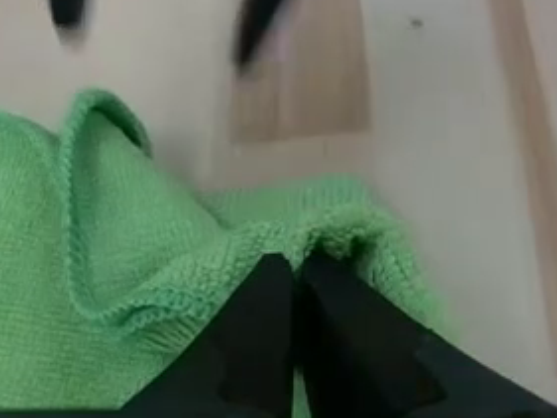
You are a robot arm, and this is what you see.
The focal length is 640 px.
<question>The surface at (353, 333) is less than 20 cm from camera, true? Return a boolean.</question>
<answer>True</answer>
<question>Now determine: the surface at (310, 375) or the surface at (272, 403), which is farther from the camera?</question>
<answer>The surface at (310, 375)</answer>
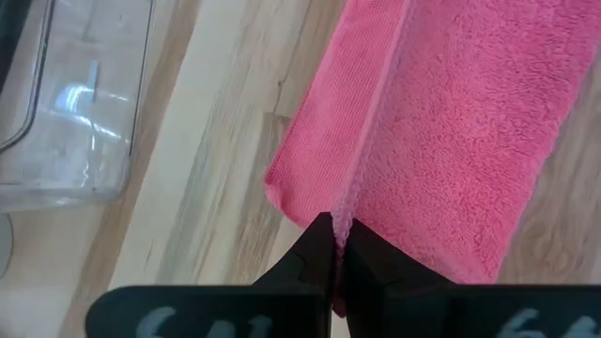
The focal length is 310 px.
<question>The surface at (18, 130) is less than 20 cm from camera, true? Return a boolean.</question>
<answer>False</answer>
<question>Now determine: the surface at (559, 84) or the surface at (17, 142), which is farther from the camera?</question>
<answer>The surface at (17, 142)</answer>
